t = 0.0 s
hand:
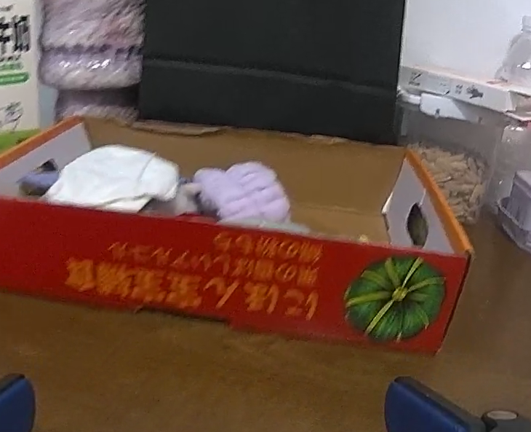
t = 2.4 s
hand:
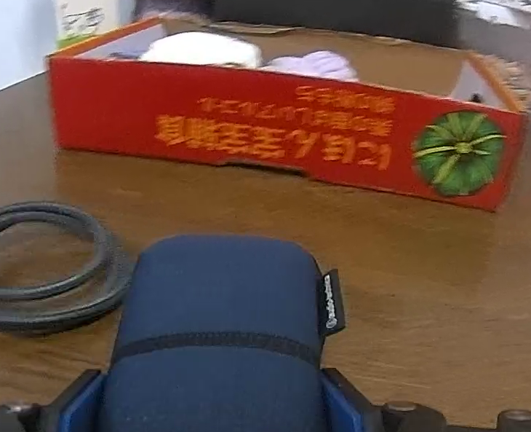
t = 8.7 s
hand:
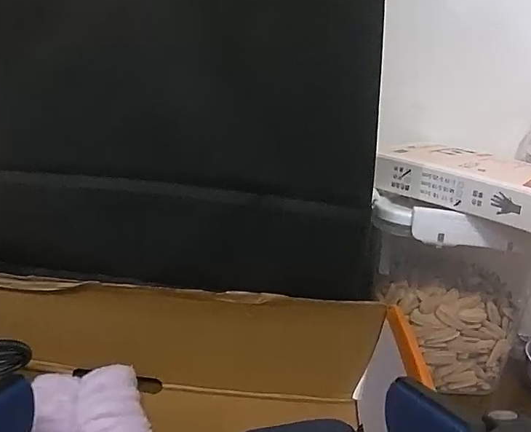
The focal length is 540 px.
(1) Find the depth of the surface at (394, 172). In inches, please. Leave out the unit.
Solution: 12.1
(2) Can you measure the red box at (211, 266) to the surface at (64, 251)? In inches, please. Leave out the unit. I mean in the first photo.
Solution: 3.6
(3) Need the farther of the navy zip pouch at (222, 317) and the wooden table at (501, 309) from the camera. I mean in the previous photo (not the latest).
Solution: wooden table
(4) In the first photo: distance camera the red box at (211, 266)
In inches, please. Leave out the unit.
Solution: 12.1
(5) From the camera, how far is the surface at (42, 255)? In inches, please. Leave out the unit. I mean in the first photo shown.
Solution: 12.5
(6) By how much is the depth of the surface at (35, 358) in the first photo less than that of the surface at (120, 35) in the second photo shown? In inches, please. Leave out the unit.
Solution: 7.2
